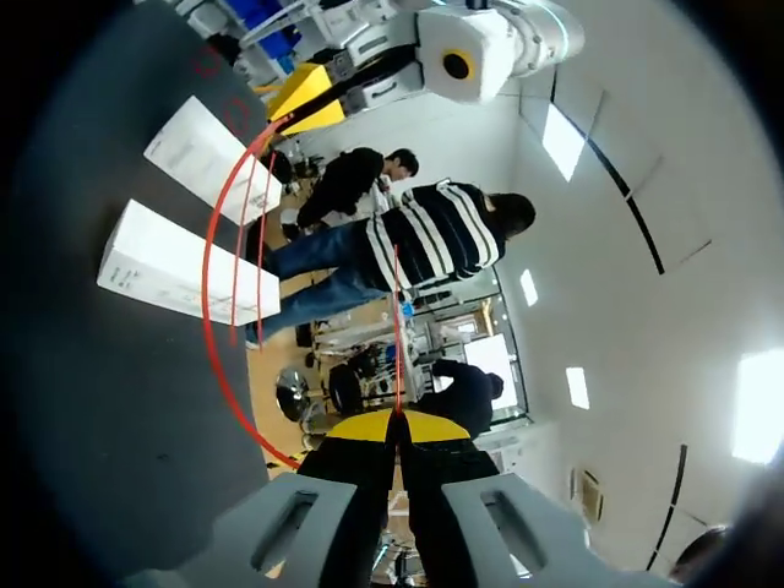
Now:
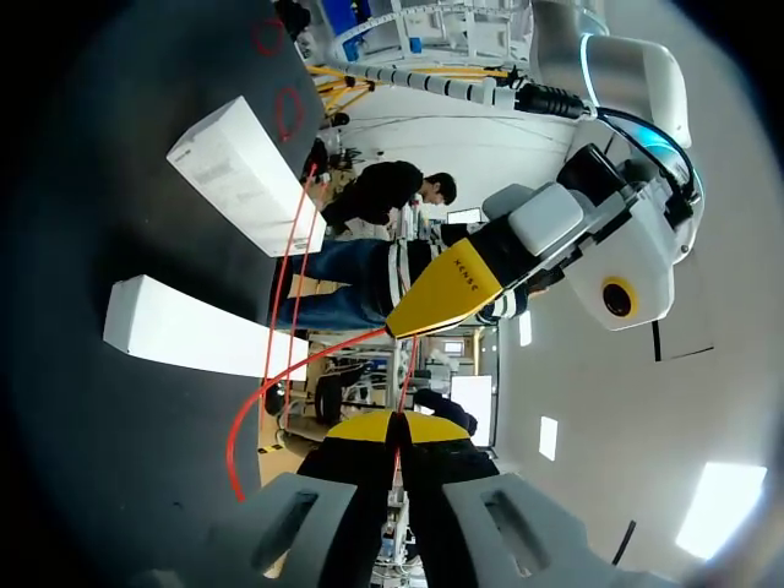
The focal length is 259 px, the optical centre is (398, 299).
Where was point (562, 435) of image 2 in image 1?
[591, 381]
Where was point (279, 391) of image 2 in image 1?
[296, 395]
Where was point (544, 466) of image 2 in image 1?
[581, 416]
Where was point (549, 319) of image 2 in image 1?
[546, 269]
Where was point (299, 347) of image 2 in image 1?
[268, 279]
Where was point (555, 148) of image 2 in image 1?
[508, 103]
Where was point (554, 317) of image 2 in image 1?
[550, 266]
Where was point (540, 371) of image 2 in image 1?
[553, 324]
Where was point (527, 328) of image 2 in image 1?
[530, 287]
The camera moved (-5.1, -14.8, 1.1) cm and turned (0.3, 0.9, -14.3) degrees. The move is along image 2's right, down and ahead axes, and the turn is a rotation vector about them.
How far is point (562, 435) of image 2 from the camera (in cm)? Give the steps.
Same point in image 1: (591, 381)
Lens distortion: too large to triangulate
Depth by eye ~ 233.9 cm
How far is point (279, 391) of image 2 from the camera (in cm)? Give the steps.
Same point in image 1: (296, 395)
Lens distortion: too large to triangulate
Depth by eye ~ 147.1 cm
